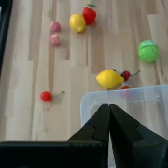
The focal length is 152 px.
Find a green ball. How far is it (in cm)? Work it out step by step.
Location: (148, 50)
Endpoints: (148, 40), (148, 62)
Size in the image = 62 − 40 = 22 px
Real size ≈ 5.2 cm
Depth = focal length × real size ÷ size in the image = 152 × 5.2 ÷ 22 = 35.9 cm
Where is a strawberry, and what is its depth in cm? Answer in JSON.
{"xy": [88, 14], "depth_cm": 40.4}
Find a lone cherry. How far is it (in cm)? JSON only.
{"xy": [46, 96], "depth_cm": 34.9}
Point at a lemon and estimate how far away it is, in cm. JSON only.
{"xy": [109, 79], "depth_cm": 33.7}
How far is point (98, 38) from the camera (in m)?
0.411
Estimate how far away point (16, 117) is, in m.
0.353
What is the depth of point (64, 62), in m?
0.393
